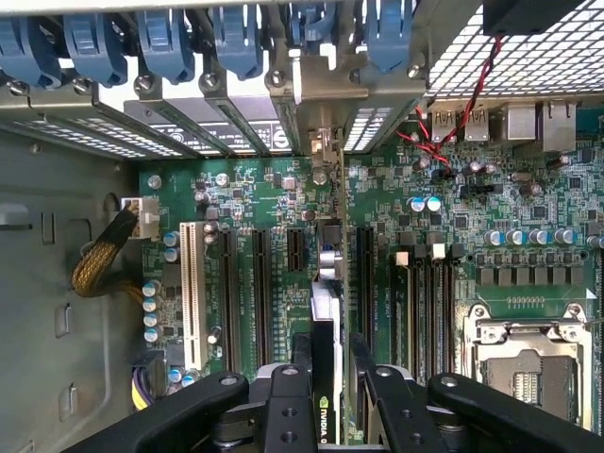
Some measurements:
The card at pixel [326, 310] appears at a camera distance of 0.158 meters.
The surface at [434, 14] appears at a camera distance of 0.101 meters.
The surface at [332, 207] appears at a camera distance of 0.219 meters.
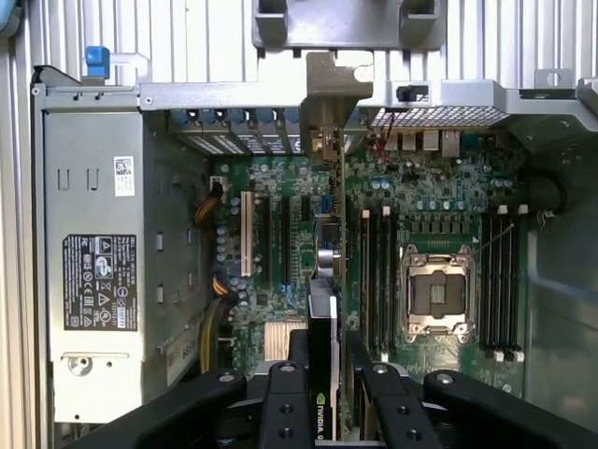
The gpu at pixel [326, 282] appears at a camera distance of 0.164 meters.
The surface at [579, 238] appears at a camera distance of 0.307 meters.
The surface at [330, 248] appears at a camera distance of 0.160 meters.
